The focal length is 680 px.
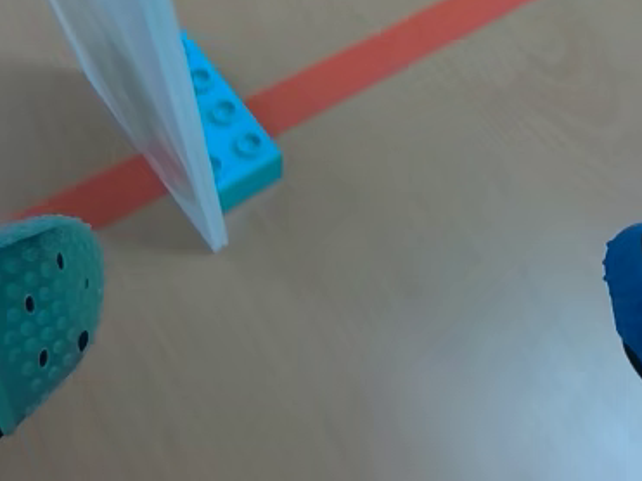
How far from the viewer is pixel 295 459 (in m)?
0.230

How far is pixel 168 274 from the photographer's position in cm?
25.3

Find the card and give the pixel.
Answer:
(90, 0)

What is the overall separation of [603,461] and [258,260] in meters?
0.142

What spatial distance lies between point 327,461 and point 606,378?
0.341ft

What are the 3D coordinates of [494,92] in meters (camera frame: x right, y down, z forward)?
(0.072, -0.062, 0.277)

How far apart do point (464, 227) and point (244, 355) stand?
9.4cm

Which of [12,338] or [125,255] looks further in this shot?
[125,255]

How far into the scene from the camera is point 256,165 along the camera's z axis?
24.7cm

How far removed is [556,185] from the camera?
0.262 m

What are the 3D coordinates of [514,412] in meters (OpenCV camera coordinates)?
(0.068, 0.061, 0.233)

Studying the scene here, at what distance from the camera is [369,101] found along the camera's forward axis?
0.275 m

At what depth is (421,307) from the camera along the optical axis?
0.246 metres

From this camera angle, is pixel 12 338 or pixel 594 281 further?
pixel 594 281

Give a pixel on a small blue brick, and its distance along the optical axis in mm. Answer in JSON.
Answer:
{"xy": [227, 125], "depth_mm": 252}

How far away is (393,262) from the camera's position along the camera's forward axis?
25.2 centimetres

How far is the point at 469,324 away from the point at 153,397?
0.368 feet

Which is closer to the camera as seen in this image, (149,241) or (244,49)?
(149,241)

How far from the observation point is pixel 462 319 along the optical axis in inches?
9.63
